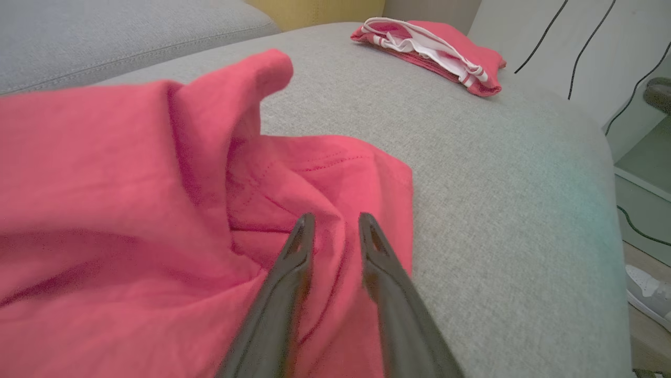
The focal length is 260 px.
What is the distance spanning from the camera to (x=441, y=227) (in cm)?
15.5

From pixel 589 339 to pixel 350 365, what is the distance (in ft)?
0.471

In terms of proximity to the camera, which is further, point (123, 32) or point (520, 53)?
point (520, 53)

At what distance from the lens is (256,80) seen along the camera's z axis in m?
0.096

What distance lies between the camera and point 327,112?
0.212m

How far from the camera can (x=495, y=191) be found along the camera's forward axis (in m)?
0.188

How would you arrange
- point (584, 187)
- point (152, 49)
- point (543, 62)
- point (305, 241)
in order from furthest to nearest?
point (543, 62) > point (152, 49) > point (584, 187) > point (305, 241)

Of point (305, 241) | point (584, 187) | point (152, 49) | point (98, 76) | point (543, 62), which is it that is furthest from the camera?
point (543, 62)

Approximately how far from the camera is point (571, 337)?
134mm

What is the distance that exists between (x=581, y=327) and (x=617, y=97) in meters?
0.875

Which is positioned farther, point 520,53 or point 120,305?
point 520,53

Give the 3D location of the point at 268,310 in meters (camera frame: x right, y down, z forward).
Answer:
(-0.017, 0.028, 0.064)

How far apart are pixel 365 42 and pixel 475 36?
2.348 ft

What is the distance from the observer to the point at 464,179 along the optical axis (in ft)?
0.616

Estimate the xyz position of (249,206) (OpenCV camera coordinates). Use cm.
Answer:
(-3.6, 0.3, 10.8)

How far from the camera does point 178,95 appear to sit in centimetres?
8.7

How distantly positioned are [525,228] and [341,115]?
159 millimetres

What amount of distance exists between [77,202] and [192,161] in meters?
0.033

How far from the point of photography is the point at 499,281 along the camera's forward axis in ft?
0.465

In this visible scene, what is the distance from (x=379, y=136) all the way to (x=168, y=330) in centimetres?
17.5

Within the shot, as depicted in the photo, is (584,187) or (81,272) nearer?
(81,272)

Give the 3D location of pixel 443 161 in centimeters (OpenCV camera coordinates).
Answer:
(8.2, -3.0, 19.6)

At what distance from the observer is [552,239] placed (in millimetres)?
173
